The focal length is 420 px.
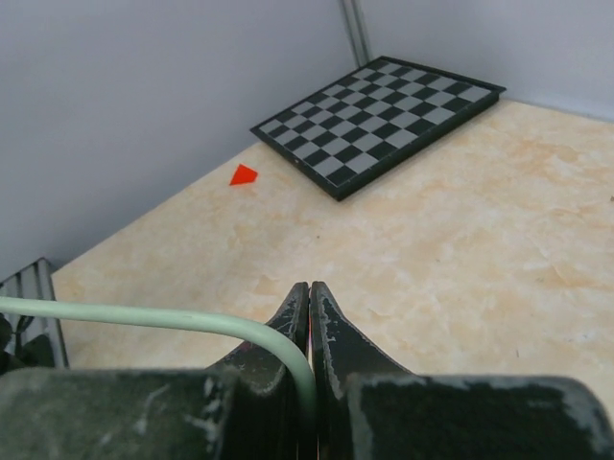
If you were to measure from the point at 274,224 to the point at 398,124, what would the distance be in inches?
9.68

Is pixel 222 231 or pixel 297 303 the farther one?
pixel 222 231

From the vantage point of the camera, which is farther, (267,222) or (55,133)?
(55,133)

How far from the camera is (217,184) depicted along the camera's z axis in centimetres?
71.5

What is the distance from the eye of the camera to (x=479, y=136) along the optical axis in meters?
0.577

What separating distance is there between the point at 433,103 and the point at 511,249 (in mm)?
310

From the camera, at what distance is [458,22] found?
653 millimetres

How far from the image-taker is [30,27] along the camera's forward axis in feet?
1.929

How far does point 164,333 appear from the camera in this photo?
49.9cm

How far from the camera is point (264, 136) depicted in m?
0.748

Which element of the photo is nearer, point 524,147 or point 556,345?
point 556,345

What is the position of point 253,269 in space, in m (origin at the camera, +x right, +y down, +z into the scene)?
(-0.067, 0.050, 0.529)

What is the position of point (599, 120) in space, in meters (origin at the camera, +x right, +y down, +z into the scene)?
(0.393, -0.148, 0.539)

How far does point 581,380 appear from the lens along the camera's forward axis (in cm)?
31.2

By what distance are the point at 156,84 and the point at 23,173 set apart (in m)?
0.250

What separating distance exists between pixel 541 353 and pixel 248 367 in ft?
1.125

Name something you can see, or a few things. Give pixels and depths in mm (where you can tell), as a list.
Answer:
- pale-green cable (107, 313)
- small red triangle (243, 174): 701 mm
- checkerboard (381, 120): 654 mm

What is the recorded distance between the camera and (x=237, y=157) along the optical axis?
76.6 centimetres
